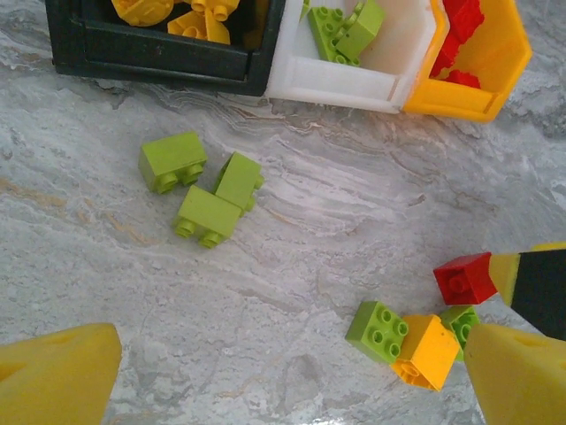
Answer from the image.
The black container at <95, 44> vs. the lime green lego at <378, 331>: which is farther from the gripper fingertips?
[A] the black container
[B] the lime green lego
A
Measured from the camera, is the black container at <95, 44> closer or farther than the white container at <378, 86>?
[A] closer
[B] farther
A
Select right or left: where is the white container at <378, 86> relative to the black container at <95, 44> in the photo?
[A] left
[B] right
B
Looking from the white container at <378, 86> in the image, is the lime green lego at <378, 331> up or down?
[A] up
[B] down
B
